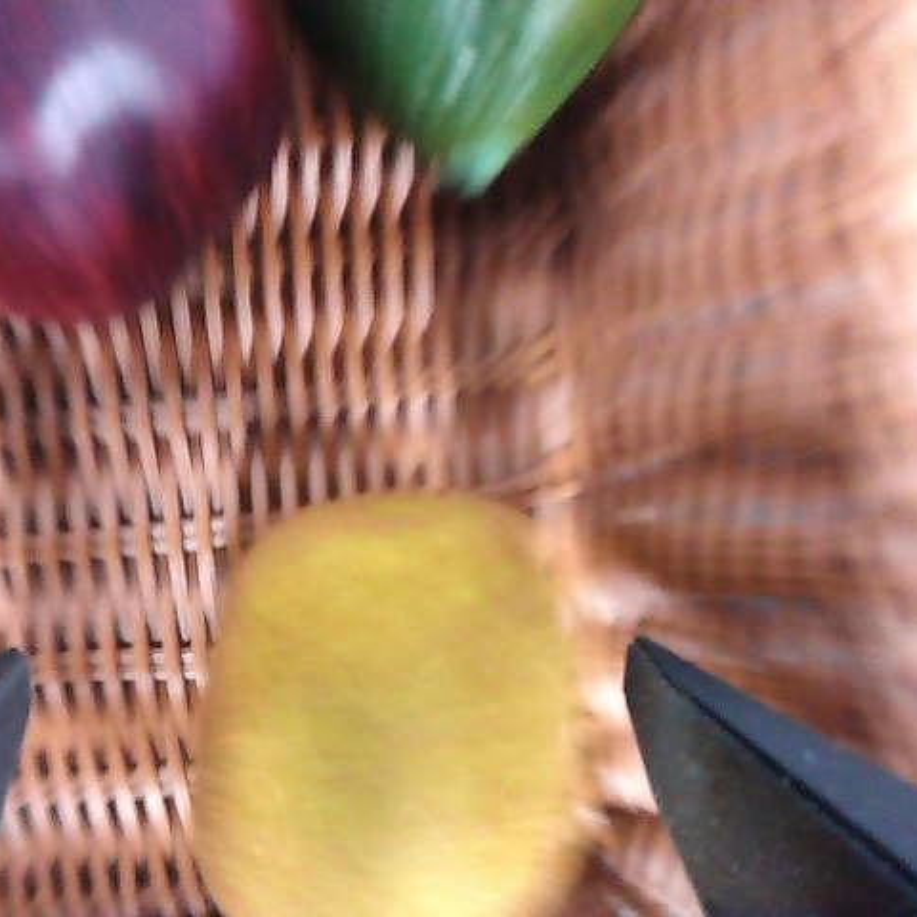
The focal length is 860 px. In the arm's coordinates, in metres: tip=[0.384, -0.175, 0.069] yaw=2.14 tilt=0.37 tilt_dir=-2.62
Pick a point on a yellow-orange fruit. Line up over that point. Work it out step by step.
Yellow-orange fruit: pixel (394, 709)
Spot straight below the gripper: (339, 667)
Error right in the picture ~ 0.006 m
Error up in the picture ~ -0.002 m
Picture right, in the arm's axes = (cos(yaw), sin(yaw)) = (cos(2.14), sin(2.14)) = (-0.539, 0.842)
Picture up, in the arm's axes = (-sin(yaw), cos(yaw)) = (-0.842, -0.539)
Move = error right * picture right + error up * picture up = 0.006 * (-0.539, 0.842) + (-0.002) * (-0.842, -0.539) = (-0.002, 0.006) m
Goal = tip + move = (0.384, -0.175) + (-0.002, 0.006) = (0.382, -0.169) m
Length of the move = sqrt((-0.002)**2 + 0.006**2) = 0.006 m
Lined up to begin with (within 0.02 m)? 0.006 < 0.02, so yes
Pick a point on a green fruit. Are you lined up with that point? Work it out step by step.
Green fruit: pixel (470, 65)
Spot straight below the gripper: (339, 667)
Error right in the picture ~ 0.016 m
Error up in the picture ~ 0.077 m
Picture right, in the arm's axes = (cos(yaw), sin(yaw)) = (cos(2.14), sin(2.14)) = (-0.539, 0.842)
Picture up, in the arm's axes = (-sin(yaw), cos(yaw)) = (-0.842, -0.539)
Move = error right * picture right + error up * picture up = 0.016 * (-0.539, 0.842) + 0.077 * (-0.842, -0.539) = (-0.073, -0.028) m
Goal = tip + move = (0.384, -0.175) + (-0.073, -0.028) = (0.311, -0.203) m
Length of the move = sqrt((-0.073)**2 + (-0.028)**2) = 0.078 m
Lined up (within 0.02 m)? 0.078 >= 0.02, so no
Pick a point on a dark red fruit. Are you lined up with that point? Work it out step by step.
Dark red fruit: pixel (33, 144)
Spot straight below the gripper: (339, 667)
Error right in the picture ~ -0.034 m
Error up in the picture ~ 0.064 m
Picture right, in the arm's axes = (cos(yaw), sin(yaw)) = (cos(2.14), sin(2.14)) = (-0.539, 0.842)
Picture up, in the arm's axes = (-sin(yaw), cos(yaw)) = (-0.842, -0.539)
Move = error right * picture right + error up * picture up = -0.034 * (-0.539, 0.842) + 0.064 * (-0.842, -0.539) = (-0.036, -0.063) m
Goal = tip + move = (0.384, -0.175) + (-0.036, -0.063) = (0.348, -0.238) m
Length of the move = sqrt((-0.036)**2 + (-0.063)**2) = 0.073 m
Lined up (within 0.02 m)? 0.073 >= 0.02, so no
